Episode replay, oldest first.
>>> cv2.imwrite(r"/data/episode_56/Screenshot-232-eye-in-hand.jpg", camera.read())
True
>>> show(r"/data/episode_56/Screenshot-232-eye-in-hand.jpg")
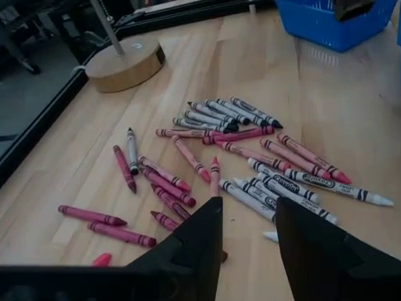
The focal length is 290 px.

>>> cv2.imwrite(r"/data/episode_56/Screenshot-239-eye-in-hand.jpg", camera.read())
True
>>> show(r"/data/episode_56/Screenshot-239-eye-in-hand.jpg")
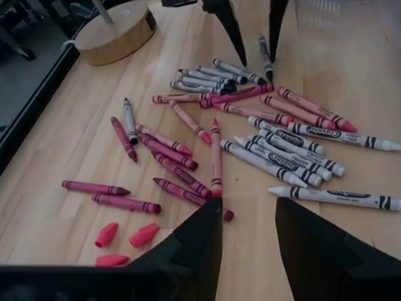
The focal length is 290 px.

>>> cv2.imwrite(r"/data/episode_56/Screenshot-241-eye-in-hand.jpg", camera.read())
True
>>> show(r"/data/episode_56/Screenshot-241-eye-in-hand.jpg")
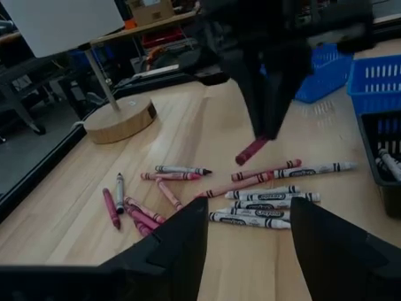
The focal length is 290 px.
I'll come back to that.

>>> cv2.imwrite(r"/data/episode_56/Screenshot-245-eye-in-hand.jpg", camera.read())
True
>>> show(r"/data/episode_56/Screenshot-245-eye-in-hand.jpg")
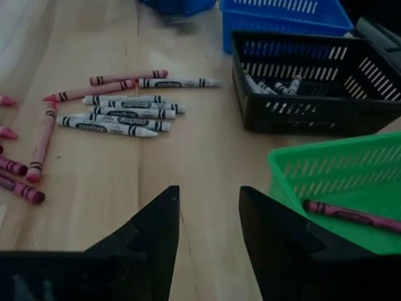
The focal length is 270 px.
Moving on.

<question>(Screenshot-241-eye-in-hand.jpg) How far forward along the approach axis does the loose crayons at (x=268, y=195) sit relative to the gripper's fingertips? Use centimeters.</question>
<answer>17.6 centimetres from the fingertips.</answer>
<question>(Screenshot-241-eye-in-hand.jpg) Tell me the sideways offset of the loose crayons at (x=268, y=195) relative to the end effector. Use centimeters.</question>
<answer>Should be 3.4 centimetres to the right.</answer>
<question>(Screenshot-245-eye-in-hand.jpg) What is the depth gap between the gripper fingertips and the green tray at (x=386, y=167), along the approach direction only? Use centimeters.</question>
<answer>9.7 centimetres forward.</answer>
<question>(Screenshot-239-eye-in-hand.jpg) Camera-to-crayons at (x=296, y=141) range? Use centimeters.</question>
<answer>Approximately 24.5 centimetres.</answer>
